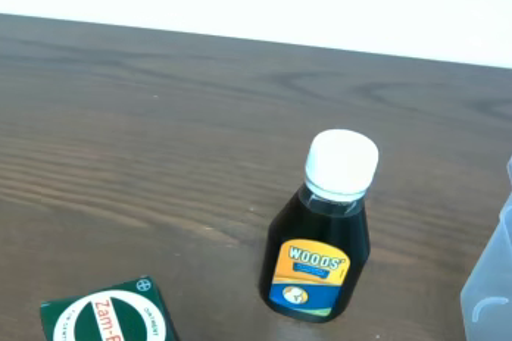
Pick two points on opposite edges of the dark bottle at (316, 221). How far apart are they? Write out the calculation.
Actual size: about 4.6 cm
Opposite edges: (281, 210), (368, 239)
Size in the image = sqrt((368 - 281)^2 + (239 - 210)^2) = 92 px
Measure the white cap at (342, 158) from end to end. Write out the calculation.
Actual size: about 3.3 cm
Opposite edges: (330, 198), (352, 131)
Size in the image = sqrt((352 - 330)^2 + (198 - 131)^2) = 71 px
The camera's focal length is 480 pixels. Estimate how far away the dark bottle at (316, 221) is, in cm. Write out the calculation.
Distance from the camera = focal length * actual size / size in the image = 480 * 4.6 / 92 = 24.0 cm
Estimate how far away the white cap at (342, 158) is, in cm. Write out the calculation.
Distance from the camera = focal length * actual size / size in the image = 480 * 3.3 / 71 = 22.3 cm
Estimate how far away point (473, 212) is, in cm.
35.5
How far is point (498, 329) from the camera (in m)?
0.232
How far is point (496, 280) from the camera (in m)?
0.240
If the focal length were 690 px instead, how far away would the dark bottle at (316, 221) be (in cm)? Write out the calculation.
Distance from the camera = focal length * actual size / size in the image = 690 * 4.6 / 92 = 34.5 cm
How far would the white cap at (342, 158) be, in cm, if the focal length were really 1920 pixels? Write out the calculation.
Distance from the camera = focal length * actual size / size in the image = 1920 * 3.3 / 71 = 89.2 cm
